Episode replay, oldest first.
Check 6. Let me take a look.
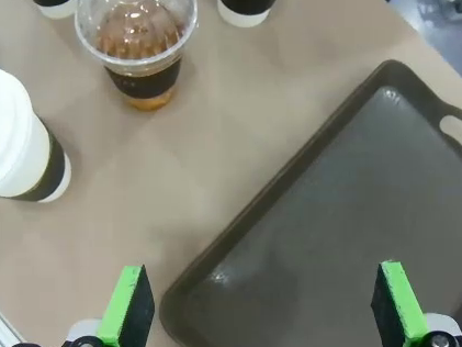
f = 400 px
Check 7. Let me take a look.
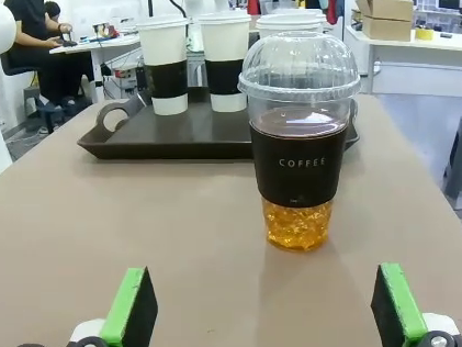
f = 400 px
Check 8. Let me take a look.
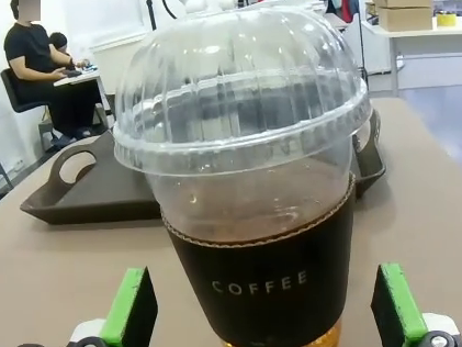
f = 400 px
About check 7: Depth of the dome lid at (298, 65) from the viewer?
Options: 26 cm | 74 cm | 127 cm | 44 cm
26 cm
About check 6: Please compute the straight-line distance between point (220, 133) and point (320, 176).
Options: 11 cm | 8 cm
11 cm
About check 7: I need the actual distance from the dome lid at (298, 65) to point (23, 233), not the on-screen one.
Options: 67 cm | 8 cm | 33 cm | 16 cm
33 cm
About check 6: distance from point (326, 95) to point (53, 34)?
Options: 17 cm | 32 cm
32 cm
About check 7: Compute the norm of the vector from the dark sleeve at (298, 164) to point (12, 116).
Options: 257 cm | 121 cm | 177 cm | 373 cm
373 cm
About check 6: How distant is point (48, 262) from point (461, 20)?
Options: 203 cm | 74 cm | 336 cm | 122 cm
203 cm
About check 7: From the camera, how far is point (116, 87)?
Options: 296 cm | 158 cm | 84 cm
296 cm
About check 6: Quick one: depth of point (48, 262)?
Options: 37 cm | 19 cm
37 cm
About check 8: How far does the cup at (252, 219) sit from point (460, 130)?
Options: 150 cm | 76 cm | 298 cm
298 cm
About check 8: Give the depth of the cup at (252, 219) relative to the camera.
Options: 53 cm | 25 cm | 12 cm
12 cm
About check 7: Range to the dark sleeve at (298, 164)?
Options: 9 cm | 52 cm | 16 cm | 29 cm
29 cm
